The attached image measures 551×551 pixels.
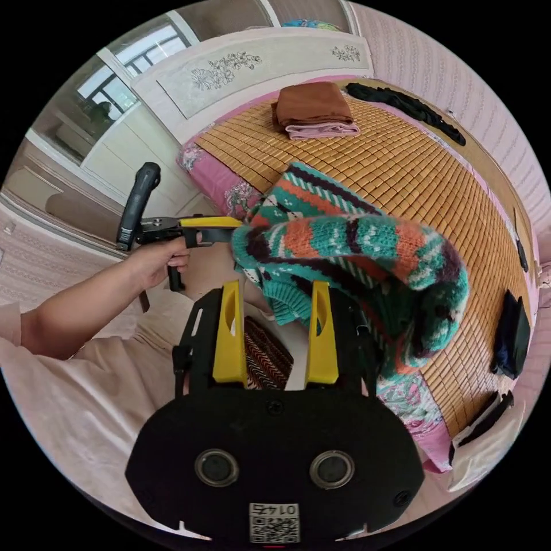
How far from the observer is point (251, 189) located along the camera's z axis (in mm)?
448

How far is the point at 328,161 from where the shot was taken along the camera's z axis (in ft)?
1.362

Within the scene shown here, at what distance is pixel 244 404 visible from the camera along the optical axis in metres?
0.044

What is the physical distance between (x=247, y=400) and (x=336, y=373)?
0.038 metres

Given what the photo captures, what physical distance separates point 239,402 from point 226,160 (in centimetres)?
71.5

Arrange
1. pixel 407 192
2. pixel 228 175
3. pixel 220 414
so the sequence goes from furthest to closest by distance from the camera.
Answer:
1. pixel 228 175
2. pixel 407 192
3. pixel 220 414

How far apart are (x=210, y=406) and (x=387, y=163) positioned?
27.01 inches

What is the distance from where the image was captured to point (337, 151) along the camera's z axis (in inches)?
16.57

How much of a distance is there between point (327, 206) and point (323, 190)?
44mm

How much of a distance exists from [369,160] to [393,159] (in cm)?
11.0

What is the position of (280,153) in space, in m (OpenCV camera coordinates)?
(0.013, -0.445, 0.459)

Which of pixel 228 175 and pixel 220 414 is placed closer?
pixel 220 414

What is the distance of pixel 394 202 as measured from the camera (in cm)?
35.5

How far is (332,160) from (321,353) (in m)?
0.567

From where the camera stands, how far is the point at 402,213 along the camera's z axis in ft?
1.136

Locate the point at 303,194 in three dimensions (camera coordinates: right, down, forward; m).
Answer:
(0.059, -0.194, 0.331)

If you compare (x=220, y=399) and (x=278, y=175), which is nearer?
(x=220, y=399)

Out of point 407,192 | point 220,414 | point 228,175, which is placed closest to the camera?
point 220,414

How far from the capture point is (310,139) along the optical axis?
451 millimetres

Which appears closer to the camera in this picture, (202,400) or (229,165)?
(202,400)

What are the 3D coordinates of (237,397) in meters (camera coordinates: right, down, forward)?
(-0.014, 0.041, 0.046)

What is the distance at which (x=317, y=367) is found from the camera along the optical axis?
0.062 metres

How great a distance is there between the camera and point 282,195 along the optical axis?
0.343 m
